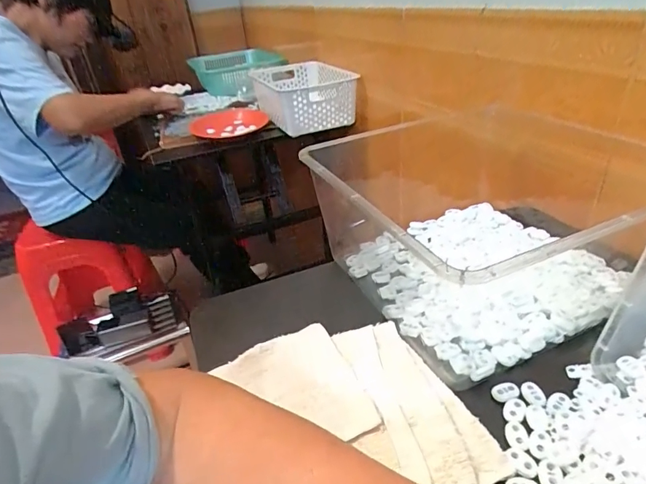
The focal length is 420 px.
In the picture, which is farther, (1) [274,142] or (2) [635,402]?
(1) [274,142]

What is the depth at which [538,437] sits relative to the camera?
1.030ft

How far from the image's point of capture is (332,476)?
0.225 metres

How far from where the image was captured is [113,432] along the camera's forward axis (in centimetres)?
22.8

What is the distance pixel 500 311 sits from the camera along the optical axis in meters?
0.418

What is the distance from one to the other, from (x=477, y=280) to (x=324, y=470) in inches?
11.39

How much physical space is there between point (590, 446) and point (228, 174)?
963 mm

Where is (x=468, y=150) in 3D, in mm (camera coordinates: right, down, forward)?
(345, -218, 999)

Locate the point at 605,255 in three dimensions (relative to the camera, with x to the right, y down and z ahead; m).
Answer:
(0.316, 0.015, 0.472)

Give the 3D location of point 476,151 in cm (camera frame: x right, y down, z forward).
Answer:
(35.9, -21.3, 99.0)

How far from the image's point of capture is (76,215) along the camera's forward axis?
118.5 centimetres

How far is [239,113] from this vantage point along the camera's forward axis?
3.822 ft

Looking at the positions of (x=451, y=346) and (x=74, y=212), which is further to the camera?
(x=74, y=212)

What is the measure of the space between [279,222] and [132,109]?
19.30 inches

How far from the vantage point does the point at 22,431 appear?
0.199m

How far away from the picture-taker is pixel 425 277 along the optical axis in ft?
1.573

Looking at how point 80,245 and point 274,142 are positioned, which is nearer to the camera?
point 274,142

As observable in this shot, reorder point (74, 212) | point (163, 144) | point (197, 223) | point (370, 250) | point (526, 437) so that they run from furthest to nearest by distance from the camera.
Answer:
point (197, 223) > point (74, 212) > point (163, 144) > point (370, 250) > point (526, 437)

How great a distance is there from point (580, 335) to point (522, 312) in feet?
0.168

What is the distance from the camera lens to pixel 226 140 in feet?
3.241

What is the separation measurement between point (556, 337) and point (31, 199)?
124.8 centimetres

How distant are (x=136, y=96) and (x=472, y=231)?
2.993 feet

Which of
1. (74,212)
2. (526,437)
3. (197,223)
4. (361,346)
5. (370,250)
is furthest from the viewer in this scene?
(197,223)
